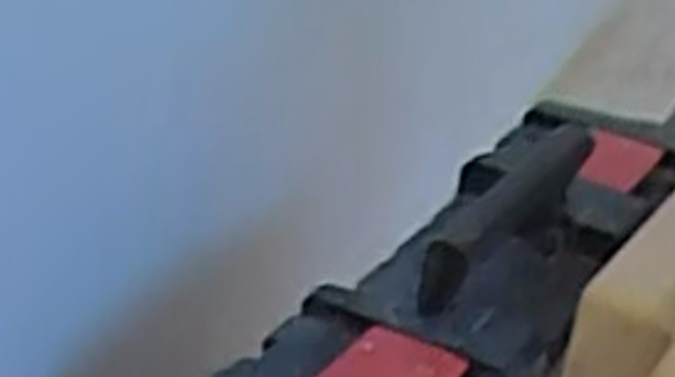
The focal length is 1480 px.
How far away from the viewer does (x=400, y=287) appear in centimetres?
95.9

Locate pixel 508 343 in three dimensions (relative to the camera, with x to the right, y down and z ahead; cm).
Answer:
(10.6, 9.6, 92.6)

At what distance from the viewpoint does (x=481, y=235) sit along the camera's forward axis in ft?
3.029

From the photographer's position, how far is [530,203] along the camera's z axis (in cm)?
101.6

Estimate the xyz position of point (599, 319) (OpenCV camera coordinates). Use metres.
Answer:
(0.155, 0.077, 0.889)

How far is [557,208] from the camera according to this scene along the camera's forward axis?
1049 millimetres

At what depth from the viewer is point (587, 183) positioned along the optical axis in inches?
43.27

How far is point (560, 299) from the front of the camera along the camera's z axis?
1.037 meters

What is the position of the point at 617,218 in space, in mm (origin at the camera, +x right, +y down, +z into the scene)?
(203, 21, 1089)

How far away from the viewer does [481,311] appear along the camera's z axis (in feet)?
3.049

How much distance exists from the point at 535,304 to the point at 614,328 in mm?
131

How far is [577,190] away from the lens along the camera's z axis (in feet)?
3.565

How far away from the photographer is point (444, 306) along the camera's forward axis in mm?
921
